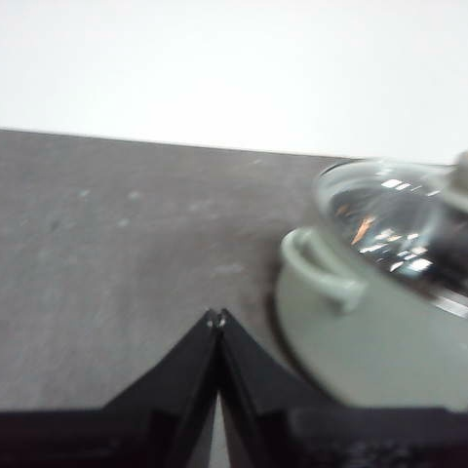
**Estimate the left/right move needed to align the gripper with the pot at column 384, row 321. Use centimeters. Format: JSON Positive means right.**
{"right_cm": 11.1}

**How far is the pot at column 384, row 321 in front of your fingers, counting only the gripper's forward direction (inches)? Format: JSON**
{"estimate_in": 5.5}

